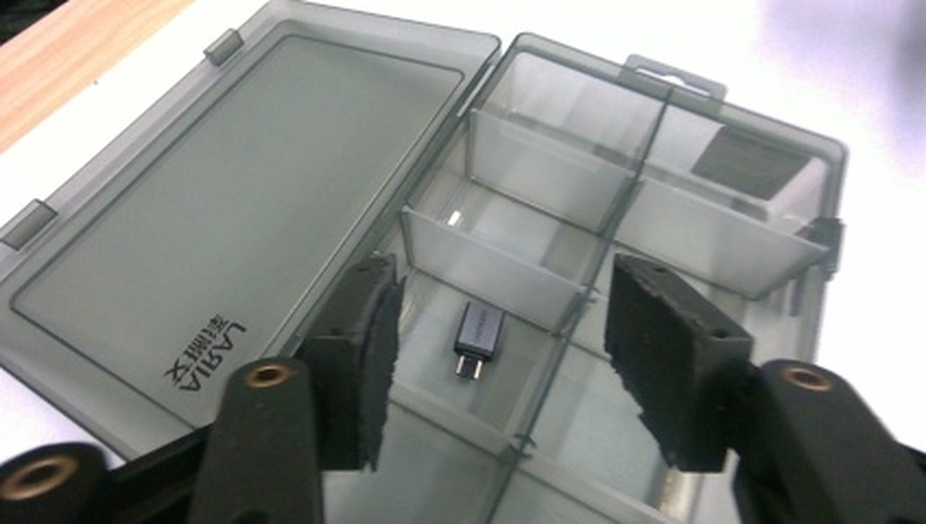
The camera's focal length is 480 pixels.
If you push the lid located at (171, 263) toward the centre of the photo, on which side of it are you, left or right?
Left
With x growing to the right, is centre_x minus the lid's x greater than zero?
Yes
